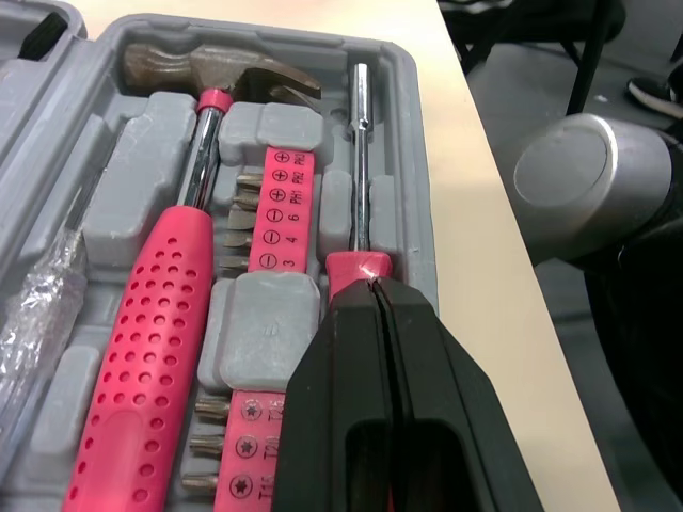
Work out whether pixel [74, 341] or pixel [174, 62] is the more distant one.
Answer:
pixel [174, 62]
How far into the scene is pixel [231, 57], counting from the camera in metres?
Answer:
roughly 0.150 m
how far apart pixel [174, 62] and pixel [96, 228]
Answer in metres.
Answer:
roughly 0.073 m
